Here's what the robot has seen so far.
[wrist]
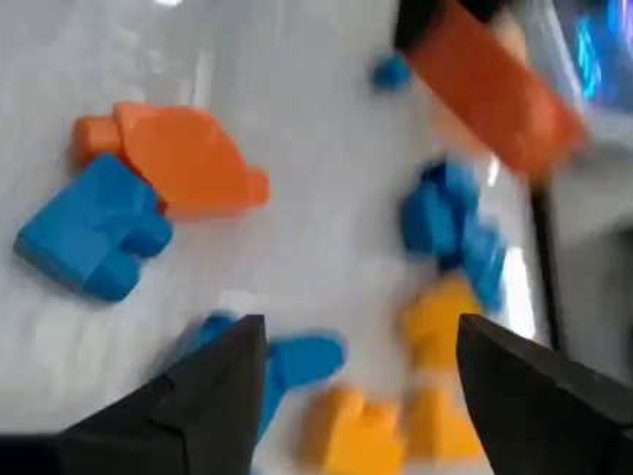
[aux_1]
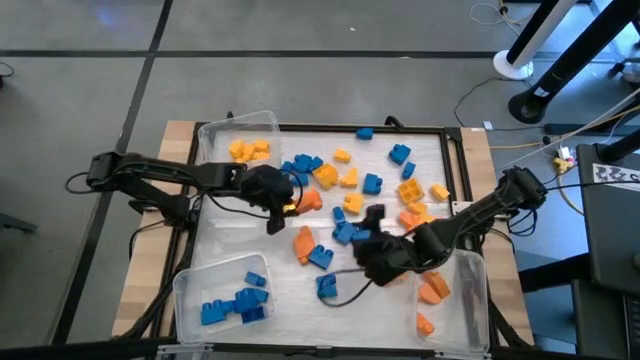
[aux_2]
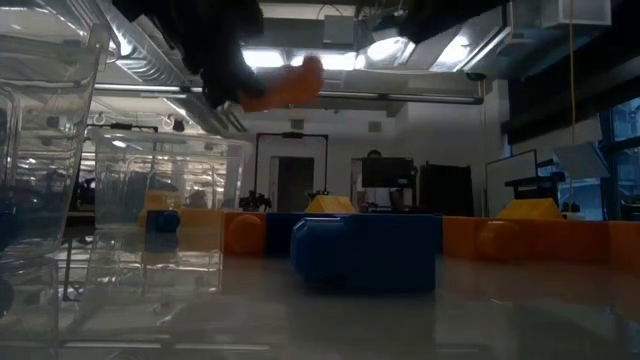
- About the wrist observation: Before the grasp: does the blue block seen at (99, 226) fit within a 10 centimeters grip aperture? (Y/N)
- Y
